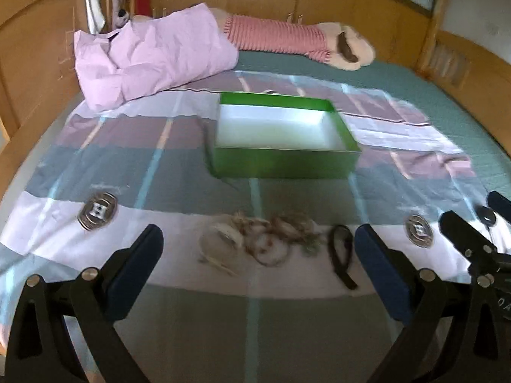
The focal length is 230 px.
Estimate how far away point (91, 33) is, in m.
0.54
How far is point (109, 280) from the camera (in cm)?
6.3
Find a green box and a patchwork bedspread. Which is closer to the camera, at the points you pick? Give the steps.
Green box: pixel (267, 136), depth ≈ 52.7 cm
Patchwork bedspread: pixel (218, 340), depth ≈ 22.0 cm
Comparison: 22.0 < 52.7
Closer to the camera: patchwork bedspread
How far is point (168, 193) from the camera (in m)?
0.38
